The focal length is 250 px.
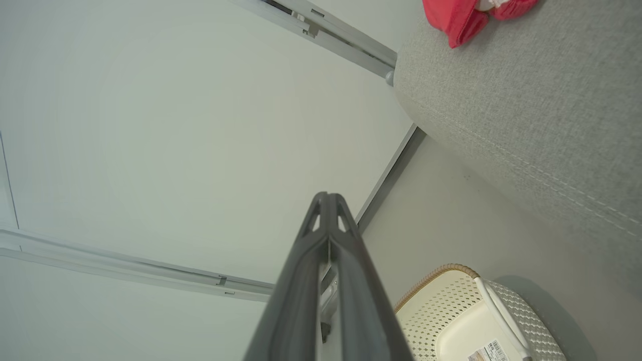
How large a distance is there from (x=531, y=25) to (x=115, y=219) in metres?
1.151

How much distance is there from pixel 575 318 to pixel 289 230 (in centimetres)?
79.6

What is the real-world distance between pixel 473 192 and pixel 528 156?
47.1cm

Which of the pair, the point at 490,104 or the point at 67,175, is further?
the point at 67,175

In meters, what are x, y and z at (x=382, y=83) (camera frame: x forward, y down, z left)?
(0.728, -0.286, -0.188)

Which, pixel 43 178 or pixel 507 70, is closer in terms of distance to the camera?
pixel 507 70

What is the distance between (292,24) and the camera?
0.639 m

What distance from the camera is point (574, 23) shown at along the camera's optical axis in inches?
6.18

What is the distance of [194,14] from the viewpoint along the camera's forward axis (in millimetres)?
607

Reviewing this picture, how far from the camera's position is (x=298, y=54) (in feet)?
2.211

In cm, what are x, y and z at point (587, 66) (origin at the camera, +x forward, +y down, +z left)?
(14.8, -7.2, -17.2)

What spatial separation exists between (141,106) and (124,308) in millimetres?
667

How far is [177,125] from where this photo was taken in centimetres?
73.1

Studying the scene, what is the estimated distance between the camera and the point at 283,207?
911 mm

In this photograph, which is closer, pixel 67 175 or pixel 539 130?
pixel 539 130

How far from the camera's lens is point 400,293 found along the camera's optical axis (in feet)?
2.407

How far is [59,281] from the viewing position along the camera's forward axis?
758mm
